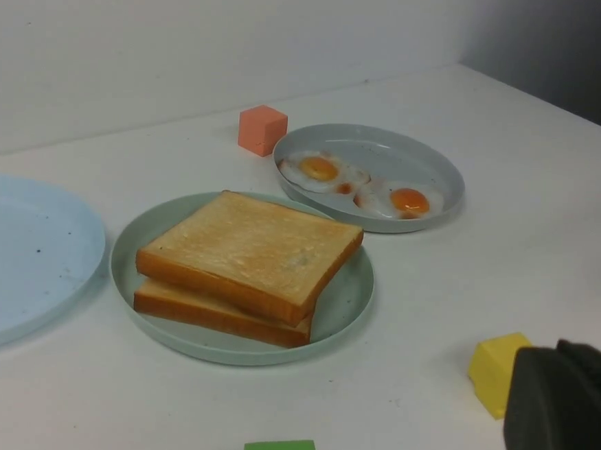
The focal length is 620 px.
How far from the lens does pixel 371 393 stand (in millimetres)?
383

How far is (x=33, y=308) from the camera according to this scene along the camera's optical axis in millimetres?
403

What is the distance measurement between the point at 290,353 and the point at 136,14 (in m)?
0.361

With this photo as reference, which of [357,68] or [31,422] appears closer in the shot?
[31,422]

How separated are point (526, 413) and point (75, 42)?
1.774ft

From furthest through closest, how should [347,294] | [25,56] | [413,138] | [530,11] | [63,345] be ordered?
[530,11] > [413,138] > [25,56] > [347,294] > [63,345]

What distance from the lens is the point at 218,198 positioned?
47.1cm

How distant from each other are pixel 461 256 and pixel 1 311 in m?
0.350

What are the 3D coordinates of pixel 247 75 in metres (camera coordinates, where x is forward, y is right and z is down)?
(0.699, -0.059, -0.167)

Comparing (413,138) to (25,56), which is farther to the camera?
(413,138)

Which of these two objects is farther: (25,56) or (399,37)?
(399,37)

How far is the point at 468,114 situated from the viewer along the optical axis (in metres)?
0.798

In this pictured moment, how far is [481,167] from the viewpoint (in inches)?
26.53

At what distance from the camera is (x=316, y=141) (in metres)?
0.650

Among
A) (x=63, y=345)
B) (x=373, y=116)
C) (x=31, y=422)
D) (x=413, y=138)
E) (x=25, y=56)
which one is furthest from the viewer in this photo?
(x=373, y=116)

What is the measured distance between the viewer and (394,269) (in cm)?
49.5

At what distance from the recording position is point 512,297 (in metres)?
0.484

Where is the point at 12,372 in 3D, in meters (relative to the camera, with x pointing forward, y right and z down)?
(0.362, -0.166, 0.086)

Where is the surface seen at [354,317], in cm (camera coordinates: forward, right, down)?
(43.5, 3.8, 6.5)

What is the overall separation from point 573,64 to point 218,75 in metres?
0.843

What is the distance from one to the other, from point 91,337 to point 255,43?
403 mm

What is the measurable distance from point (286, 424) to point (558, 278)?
284 mm

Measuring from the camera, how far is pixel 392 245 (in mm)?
525
